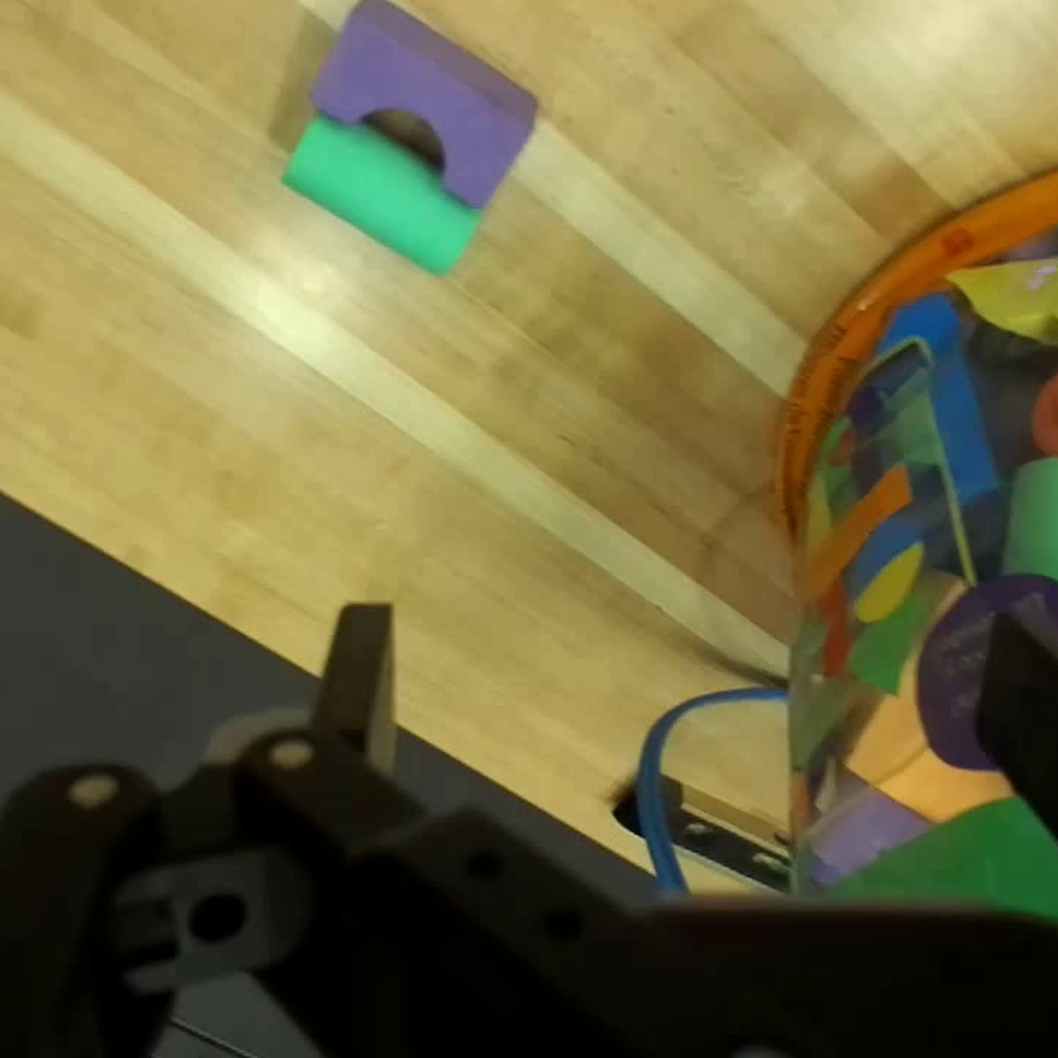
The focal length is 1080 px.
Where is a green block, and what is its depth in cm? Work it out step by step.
Pixel: (382, 193)
Opposite edges: (301, 139), (468, 241)
Size in the image = √((468 - 301)² + (241 - 139)²) = 196 px
Physical size ≈ 7.3 cm
Depth = focal length × physical size / size in the image = 1080 × 7.3 / 196 = 40.2 cm
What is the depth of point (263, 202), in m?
0.456
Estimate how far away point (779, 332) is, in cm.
47.5
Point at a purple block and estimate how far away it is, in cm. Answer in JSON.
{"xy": [441, 80], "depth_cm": 38.8}
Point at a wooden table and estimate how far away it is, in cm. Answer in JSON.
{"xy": [66, 368], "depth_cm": 51.5}
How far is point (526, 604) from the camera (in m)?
0.588
